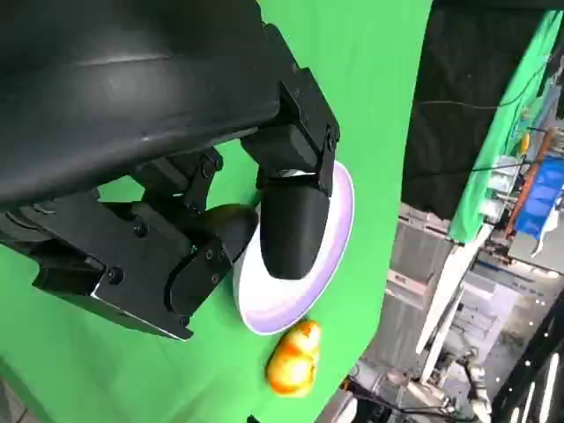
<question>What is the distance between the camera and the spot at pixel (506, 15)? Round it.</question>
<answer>74 cm</answer>
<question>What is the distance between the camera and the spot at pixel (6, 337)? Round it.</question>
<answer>18 cm</answer>
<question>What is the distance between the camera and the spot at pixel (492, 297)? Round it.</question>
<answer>440 cm</answer>
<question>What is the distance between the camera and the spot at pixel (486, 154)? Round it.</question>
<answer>92 cm</answer>
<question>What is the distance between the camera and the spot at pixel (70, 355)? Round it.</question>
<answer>22 cm</answer>
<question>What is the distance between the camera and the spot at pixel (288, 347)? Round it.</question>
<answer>44 cm</answer>
